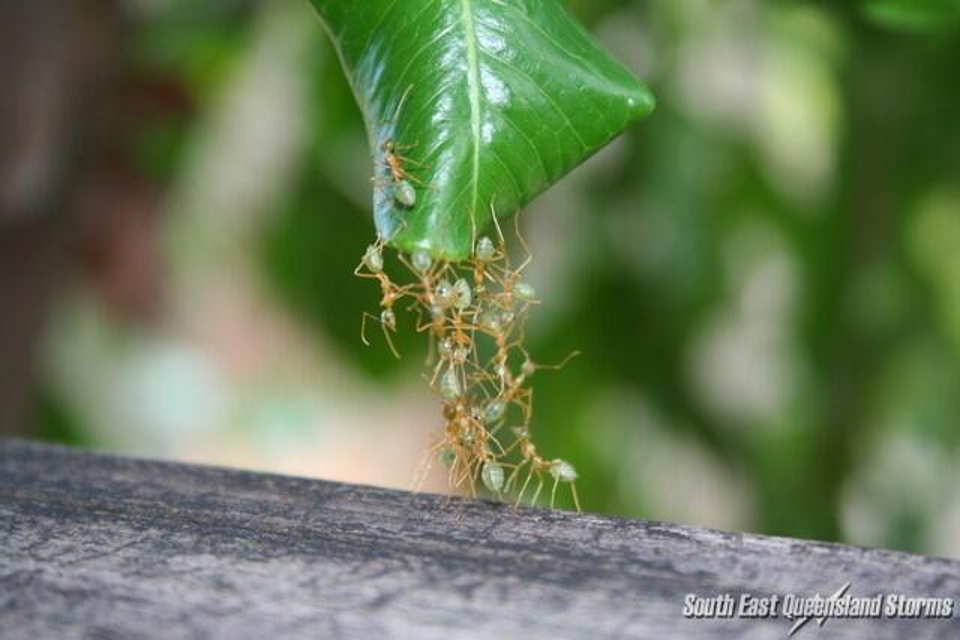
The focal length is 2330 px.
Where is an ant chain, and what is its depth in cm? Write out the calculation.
Pixel: (474, 367)
Endpoints: (426, 254), (519, 502)
Size in pixels = √((519 - 426)² + (502 - 254)²) = 265 px
Real size ≈ 2.6 cm
Depth = focal length × real size / size in pixels = 2330 × 2.6 / 265 = 22.9 cm
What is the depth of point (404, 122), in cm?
20.6
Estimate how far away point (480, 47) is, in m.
0.209
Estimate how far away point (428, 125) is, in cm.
20.6
